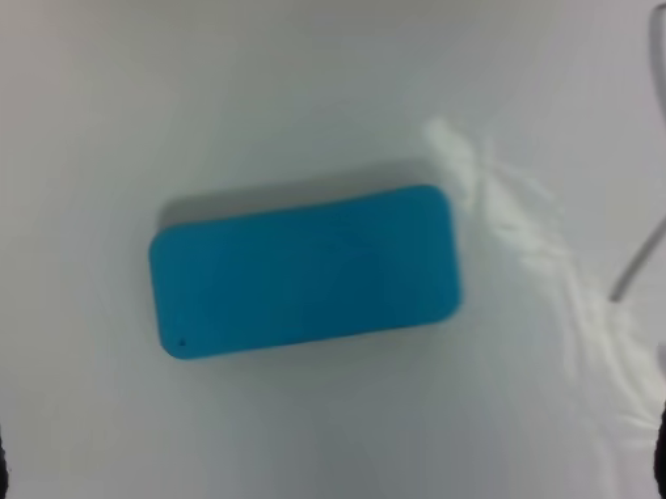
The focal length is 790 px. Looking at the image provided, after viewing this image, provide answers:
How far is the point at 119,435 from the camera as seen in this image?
28.0 cm

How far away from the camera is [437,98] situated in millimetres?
269

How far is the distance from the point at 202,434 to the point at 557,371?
0.403ft

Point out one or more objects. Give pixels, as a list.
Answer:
- eraser (306, 270)

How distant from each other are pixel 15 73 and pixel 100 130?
0.04 meters

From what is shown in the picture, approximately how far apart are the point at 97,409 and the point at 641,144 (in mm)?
207

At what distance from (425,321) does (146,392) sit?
0.10 meters

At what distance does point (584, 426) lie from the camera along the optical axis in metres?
0.26

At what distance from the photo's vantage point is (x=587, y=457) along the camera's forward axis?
0.26m

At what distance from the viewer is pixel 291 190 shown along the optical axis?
0.27 metres

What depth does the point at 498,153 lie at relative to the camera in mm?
267

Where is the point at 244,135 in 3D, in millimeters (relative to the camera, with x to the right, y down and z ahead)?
(-31, -40, 276)

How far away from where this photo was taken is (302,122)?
0.897 ft

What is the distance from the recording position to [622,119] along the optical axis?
0.26 metres

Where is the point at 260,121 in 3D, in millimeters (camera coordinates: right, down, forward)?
(-25, -45, 275)
